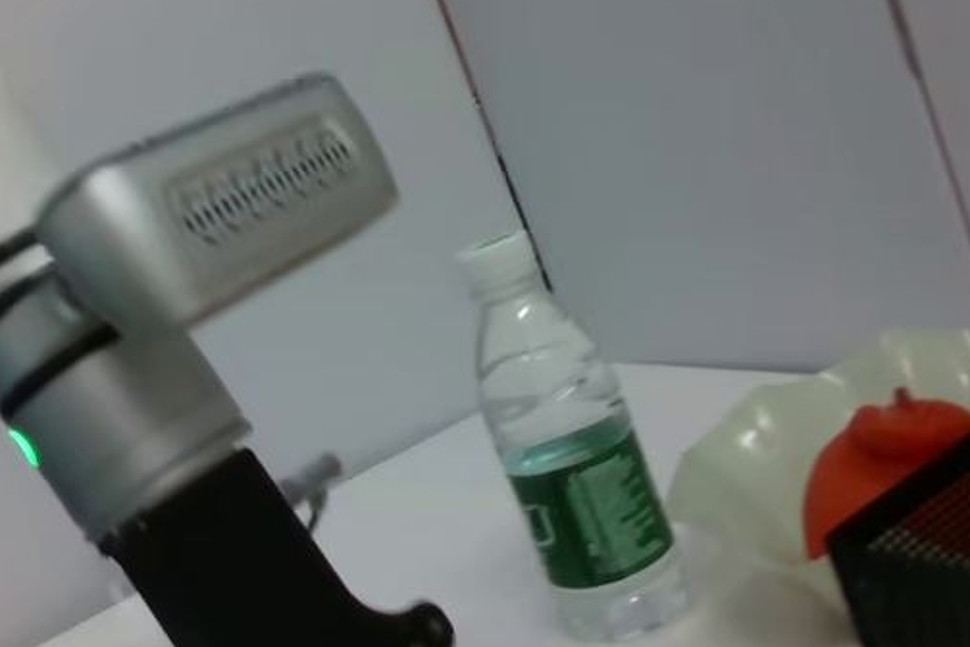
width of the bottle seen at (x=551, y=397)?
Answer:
58 millimetres.
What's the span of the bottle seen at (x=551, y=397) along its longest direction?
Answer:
179 millimetres.
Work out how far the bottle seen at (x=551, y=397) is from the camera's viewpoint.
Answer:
489 millimetres.
